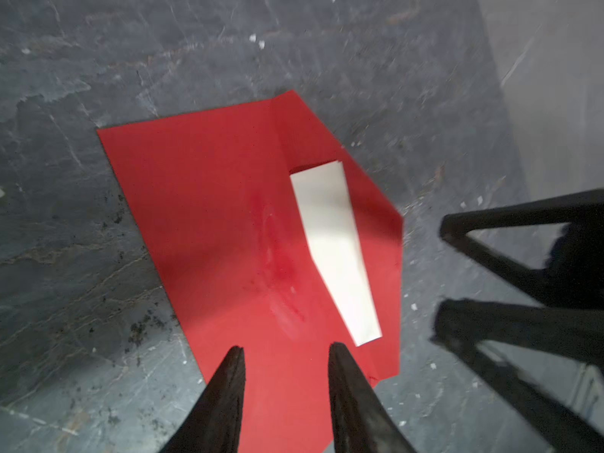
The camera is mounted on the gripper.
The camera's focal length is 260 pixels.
- Confirm or deny: the letter at <333, 244> is wider than 76 mm.
= No.
- What is the true length of the letter at <333, 244>, not its size in pixels in mm? Roughly is fine. Digits only.
= 132
